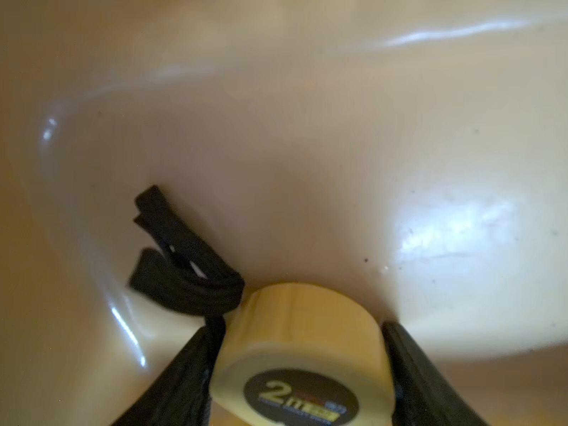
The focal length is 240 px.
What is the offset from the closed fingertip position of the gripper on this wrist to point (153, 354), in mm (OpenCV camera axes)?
(-62, 10, 13)

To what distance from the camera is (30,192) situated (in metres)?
0.081

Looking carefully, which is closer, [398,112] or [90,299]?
[398,112]

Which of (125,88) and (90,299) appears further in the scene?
(90,299)

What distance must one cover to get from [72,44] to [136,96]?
0.062ft

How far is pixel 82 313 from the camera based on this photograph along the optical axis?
0.302ft

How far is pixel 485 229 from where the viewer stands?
0.073 m

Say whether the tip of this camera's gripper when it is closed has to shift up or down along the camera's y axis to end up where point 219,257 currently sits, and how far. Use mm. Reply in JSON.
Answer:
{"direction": "up", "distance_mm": 34}

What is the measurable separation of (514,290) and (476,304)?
13 millimetres

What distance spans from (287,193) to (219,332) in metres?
0.055

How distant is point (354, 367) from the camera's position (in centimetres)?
7.1

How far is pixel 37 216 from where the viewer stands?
8.2 centimetres

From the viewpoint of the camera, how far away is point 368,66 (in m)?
0.058

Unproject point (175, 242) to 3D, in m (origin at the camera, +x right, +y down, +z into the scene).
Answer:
(-0.035, 0.009, 0.081)

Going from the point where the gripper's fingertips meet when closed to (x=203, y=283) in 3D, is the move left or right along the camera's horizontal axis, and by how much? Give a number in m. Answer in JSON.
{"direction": "left", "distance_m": 0.032}

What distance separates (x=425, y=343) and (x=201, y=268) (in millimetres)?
92

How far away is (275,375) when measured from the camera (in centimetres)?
7.6

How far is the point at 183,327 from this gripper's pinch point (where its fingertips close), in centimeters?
4.9

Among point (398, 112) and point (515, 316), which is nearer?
point (398, 112)

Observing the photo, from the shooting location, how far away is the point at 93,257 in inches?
3.63

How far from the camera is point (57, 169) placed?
80mm

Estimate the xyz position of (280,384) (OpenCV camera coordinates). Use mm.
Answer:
(-1, 51, 77)

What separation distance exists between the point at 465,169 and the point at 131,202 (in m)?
0.105

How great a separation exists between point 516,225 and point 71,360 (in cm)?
15.4

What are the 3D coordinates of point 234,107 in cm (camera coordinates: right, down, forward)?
(-1.4, -2.8, 6.6)
